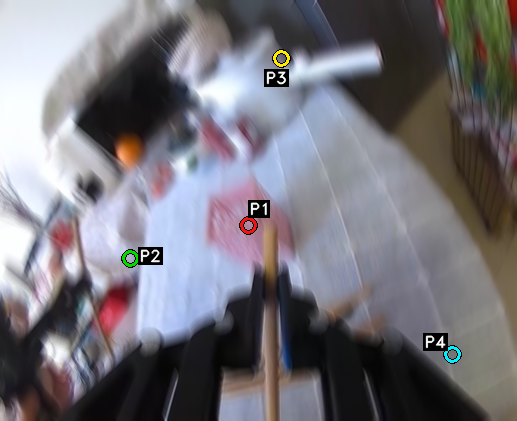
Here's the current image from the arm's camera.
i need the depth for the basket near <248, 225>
26.7 cm

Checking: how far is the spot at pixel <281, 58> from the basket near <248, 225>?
39.8 cm

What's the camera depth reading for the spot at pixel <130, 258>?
81.1 cm

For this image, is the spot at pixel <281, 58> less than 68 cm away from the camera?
yep

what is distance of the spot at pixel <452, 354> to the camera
13.9 cm

